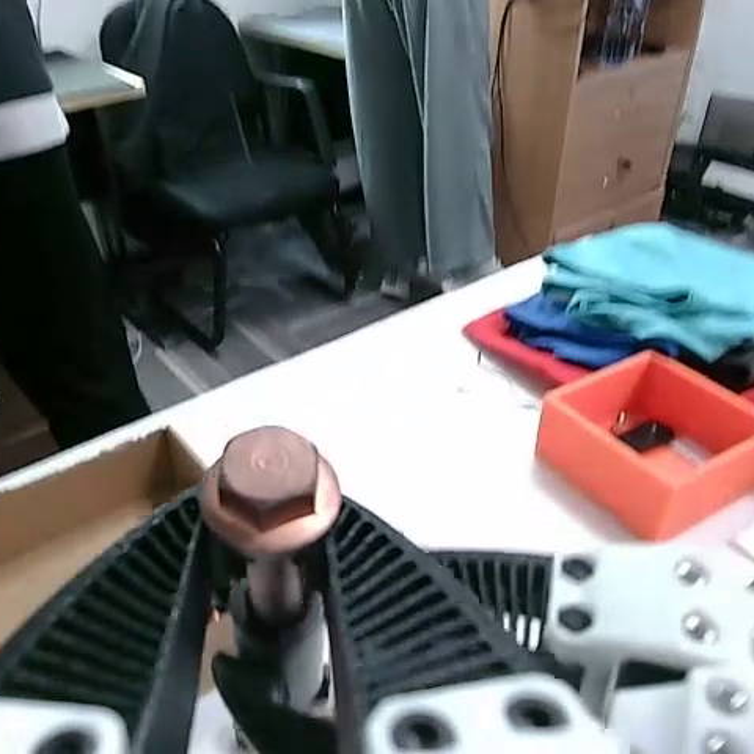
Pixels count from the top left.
answer left or right: which way must the cardboard box at pixel [5, 556] move to be horizontally centred in the image? Format: JSON
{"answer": "right"}
Which direction, right or left, gets the bolt at pixel [266, 464] over to the cardboard box at pixel [5, 556]? Format: JSON
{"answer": "left"}
Would the bolt at pixel [266, 464] turn out too wide for fingers spreading to 3 cm? Format: JSON
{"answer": false}
Moving the cardboard box at pixel [5, 556] so it sits at the bolt at pixel [266, 464]: farther from the camera, or closer to the camera? Format: JSON
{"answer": "closer"}
